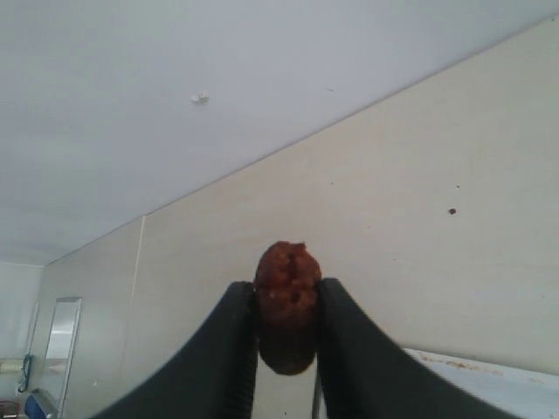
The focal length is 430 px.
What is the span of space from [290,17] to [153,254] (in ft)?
1.90

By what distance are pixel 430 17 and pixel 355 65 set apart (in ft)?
0.22

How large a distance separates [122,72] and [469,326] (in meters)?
0.32

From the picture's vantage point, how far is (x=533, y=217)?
0.848 ft

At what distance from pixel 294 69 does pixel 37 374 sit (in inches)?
55.14

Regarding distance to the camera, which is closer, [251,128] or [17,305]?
[251,128]

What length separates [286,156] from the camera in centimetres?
49.0

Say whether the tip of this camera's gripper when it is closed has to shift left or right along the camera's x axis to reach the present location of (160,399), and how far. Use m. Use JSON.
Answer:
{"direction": "left", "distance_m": 0.019}

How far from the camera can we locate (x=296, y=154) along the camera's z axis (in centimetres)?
47.6

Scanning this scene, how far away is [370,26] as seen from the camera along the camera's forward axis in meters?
0.29

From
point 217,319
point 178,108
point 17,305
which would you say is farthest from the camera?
point 17,305

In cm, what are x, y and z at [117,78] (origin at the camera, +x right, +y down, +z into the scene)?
(-13.5, -9.6, 36.5)

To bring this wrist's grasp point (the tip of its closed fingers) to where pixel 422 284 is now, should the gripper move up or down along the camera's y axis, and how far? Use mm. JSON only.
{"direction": "down", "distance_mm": 32}

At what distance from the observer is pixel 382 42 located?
0.31 m

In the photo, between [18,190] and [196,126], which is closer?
[196,126]

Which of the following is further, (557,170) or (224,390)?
(557,170)

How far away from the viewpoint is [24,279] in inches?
63.21

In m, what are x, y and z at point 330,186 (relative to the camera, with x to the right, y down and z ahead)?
(0.051, -0.006, 0.416)

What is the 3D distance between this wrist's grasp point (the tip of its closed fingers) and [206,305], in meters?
0.47

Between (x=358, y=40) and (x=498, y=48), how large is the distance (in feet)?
0.32

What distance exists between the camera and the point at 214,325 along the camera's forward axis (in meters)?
0.09

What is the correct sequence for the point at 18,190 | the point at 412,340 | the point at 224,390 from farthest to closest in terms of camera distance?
1. the point at 18,190
2. the point at 412,340
3. the point at 224,390

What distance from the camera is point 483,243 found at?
11.01 inches

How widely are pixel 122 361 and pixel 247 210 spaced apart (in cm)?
42.8

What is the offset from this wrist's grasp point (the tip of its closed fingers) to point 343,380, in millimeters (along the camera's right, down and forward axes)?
(10, 1, -40)

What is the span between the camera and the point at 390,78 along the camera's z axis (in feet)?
1.16

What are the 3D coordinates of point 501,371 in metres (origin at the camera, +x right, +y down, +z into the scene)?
(0.127, 0.102, 0.247)
